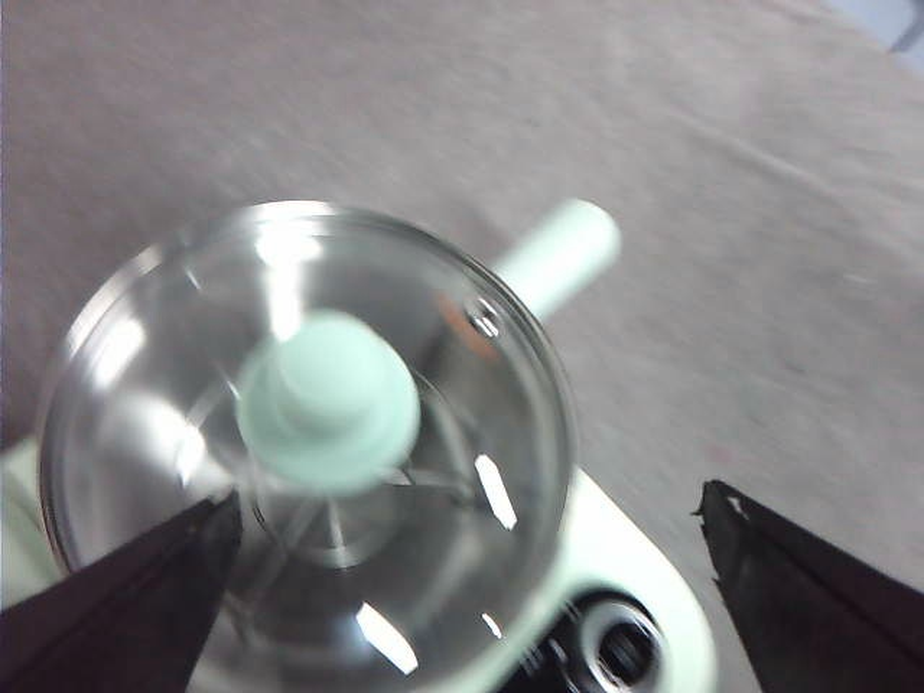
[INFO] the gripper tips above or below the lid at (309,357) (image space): below
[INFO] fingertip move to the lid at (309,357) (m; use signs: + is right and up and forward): -0.043, 0.010, 0.050
